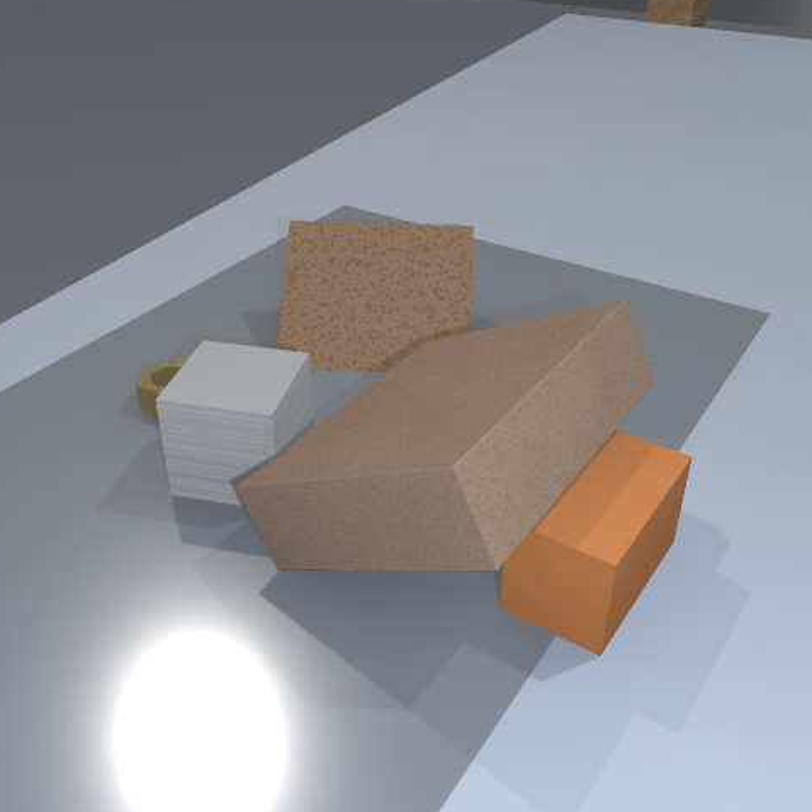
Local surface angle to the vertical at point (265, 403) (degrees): 89
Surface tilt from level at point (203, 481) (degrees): 90
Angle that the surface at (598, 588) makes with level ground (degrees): 90
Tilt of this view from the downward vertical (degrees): 56
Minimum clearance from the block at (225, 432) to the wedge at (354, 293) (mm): 67
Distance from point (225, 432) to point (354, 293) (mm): 168
